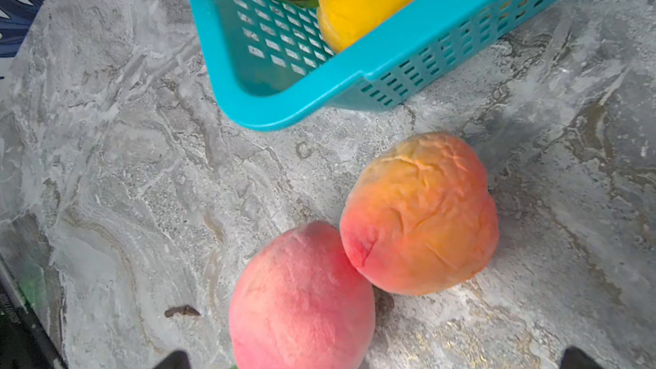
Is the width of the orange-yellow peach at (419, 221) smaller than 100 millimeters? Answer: Yes
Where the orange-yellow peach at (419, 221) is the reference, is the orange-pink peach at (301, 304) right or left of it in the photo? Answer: Left
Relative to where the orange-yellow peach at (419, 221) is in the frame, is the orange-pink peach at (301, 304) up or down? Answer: Down
